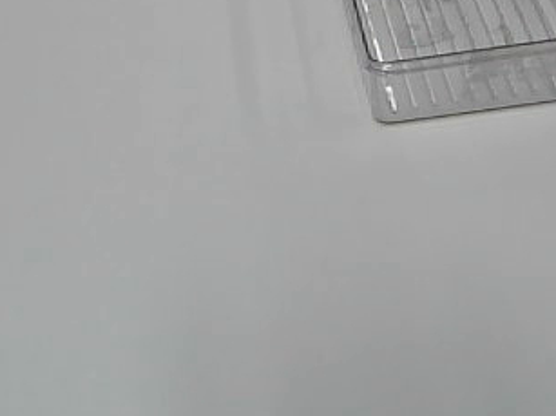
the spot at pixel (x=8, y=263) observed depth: 43.3 cm.
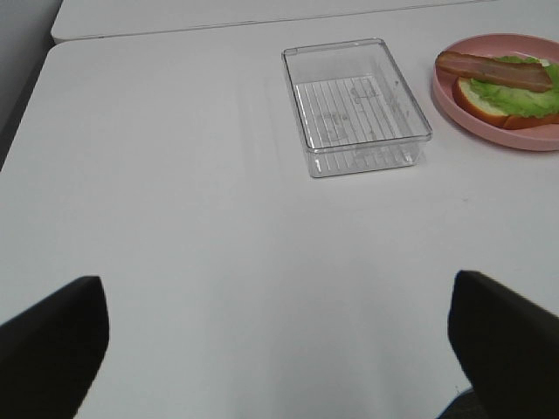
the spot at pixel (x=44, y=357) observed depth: 9.1 cm.
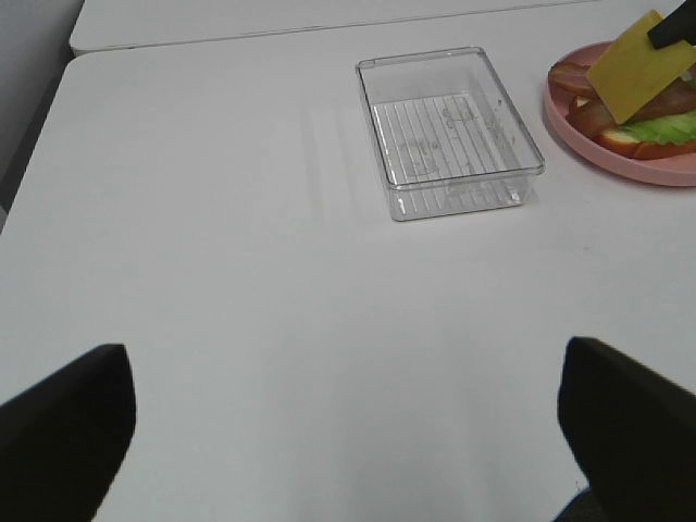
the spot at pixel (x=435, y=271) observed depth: 43.8 cm.
